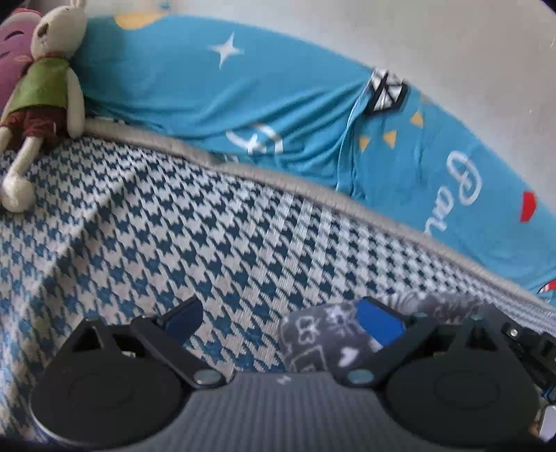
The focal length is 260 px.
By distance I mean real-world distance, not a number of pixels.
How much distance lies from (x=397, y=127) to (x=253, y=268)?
0.237 meters

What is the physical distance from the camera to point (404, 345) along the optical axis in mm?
69

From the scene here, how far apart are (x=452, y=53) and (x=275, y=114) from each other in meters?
0.294

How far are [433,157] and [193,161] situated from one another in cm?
30.4

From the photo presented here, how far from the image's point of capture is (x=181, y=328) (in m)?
0.112

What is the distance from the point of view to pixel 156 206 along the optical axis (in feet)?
0.756

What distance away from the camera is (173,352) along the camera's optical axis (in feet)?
0.225

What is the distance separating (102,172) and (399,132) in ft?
1.160

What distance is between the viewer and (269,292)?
0.212 meters

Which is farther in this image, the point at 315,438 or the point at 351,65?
the point at 351,65

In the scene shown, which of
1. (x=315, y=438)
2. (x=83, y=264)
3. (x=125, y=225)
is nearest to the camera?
(x=315, y=438)

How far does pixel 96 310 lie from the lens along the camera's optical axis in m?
0.155

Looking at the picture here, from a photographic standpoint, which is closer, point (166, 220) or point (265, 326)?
point (265, 326)

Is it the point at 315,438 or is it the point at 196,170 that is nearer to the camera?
the point at 315,438

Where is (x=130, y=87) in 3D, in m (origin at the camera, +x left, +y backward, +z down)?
(0.213, -0.268, -0.211)

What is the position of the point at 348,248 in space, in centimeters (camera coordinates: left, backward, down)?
(-6.8, -27.2, 0.9)

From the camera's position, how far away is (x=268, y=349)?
18.2 centimetres

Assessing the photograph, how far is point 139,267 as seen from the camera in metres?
0.189

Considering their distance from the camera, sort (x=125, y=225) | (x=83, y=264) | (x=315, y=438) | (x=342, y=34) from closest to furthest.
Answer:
(x=315, y=438) → (x=83, y=264) → (x=125, y=225) → (x=342, y=34)

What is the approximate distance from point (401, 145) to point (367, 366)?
295 millimetres

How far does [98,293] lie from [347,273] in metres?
0.226

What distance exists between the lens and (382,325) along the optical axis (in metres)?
0.109

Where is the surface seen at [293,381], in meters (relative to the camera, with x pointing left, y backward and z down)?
(-0.002, -0.056, 0.034)
